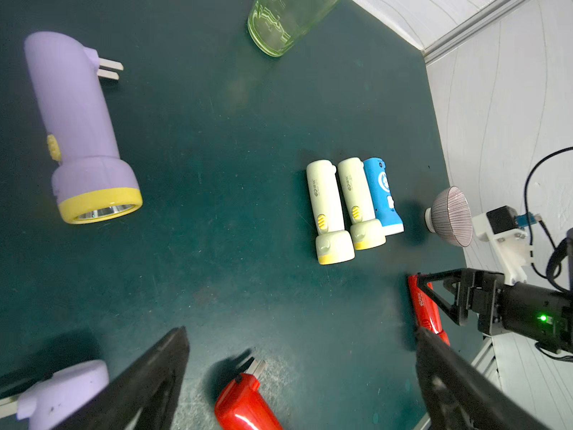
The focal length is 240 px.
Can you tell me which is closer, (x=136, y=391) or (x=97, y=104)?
(x=136, y=391)

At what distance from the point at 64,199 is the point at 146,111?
10.3cm

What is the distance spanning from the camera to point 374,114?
1.437 ft

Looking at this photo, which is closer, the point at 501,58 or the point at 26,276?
the point at 26,276

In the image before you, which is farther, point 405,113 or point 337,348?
point 405,113

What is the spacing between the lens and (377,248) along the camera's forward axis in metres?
0.382

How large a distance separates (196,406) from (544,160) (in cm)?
71.3

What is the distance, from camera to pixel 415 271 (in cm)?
43.4

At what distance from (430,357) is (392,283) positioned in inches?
13.23

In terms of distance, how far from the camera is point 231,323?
241 millimetres

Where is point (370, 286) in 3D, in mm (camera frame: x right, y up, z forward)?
(128, -100, 359)

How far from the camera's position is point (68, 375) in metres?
0.157

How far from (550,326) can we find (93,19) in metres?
0.515

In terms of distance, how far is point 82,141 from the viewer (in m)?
0.169

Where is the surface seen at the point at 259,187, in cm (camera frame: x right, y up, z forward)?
(-3.0, 3.0, 27.9)

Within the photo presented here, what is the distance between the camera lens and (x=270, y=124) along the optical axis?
301 millimetres

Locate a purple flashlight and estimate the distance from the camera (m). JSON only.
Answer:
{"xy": [78, 127], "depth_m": 0.169}

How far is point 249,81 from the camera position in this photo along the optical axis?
0.960 feet
